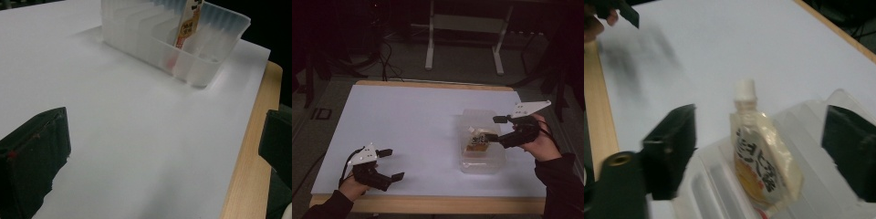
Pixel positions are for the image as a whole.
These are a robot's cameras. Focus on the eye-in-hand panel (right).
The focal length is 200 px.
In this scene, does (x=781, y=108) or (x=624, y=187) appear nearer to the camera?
(x=624, y=187)

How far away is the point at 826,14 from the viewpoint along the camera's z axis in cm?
151.9

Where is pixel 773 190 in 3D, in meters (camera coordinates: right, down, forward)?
(0.036, 0.067, 0.162)

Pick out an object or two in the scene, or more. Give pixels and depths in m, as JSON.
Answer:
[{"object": "pouch", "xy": [763, 162], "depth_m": 0.159}]

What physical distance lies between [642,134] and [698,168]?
0.359 ft

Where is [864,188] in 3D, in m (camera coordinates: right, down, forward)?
(0.050, 0.029, 0.071)

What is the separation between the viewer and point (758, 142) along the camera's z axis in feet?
0.501

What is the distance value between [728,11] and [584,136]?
0.428m

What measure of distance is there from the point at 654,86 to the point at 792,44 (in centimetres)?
30.0

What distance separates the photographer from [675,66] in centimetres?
40.8

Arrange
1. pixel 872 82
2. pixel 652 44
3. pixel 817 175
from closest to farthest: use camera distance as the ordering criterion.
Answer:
pixel 817 175, pixel 872 82, pixel 652 44

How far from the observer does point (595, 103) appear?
38.2 centimetres

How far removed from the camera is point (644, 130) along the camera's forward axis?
1.070ft

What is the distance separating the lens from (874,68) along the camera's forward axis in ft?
1.249

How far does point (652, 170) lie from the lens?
71 millimetres

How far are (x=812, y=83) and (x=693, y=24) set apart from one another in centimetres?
31.5

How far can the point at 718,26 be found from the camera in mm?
476

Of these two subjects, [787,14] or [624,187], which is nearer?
[624,187]
